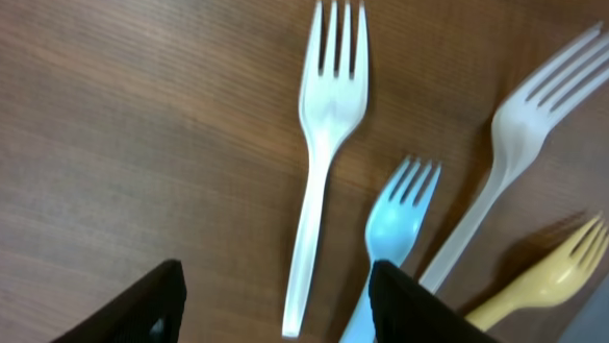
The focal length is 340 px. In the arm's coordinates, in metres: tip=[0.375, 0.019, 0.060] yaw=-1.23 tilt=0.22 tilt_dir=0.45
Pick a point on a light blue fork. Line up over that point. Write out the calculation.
Light blue fork: pixel (401, 206)
Where the gripper would land: (281, 192)
Gap right in the picture ≈ 0.057 m
Gap up in the picture ≈ -0.005 m
Picture right, in the arm's axes = (cos(yaw), sin(yaw)) = (cos(-1.23), sin(-1.23)) = (0.334, -0.942)
Picture up, in the arm's axes = (-sin(yaw), cos(yaw)) = (0.942, 0.334)
Move = gap right · picture right + gap up · picture up = 0.057 · (0.334, -0.942) + (-0.005) · (0.942, 0.334) = (0.014, -0.055) m
New position = tip + move = (0.375, 0.019) + (0.014, -0.055) = (0.389, -0.036) m
Length of the move = √(0.014² + (-0.055)²) = 0.057 m
Lined up before moving (within 0.02 m)? 0.057 ≥ 0.02, so no
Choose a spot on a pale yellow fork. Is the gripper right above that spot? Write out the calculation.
Pale yellow fork: pixel (554, 279)
Where the gripper would land: (281, 192)
Gap right in the picture ≈ 0.133 m
Gap up in the picture ≈ -0.040 m
Picture right, in the arm's axes = (cos(yaw), sin(yaw)) = (cos(-1.23), sin(-1.23)) = (0.334, -0.942)
Picture up, in the arm's axes = (-sin(yaw), cos(yaw)) = (0.942, 0.334)
Move = gap right · picture right + gap up · picture up = 0.133 · (0.334, -0.942) + (-0.040) · (0.942, 0.334) = (0.007, -0.139) m
New position = tip + move = (0.375, 0.019) + (0.007, -0.139) = (0.382, -0.120) m
Length of the move = √(0.007² + (-0.139)²) = 0.139 m
Lined up (within 0.02 m)? 0.139 ≥ 0.02, so no
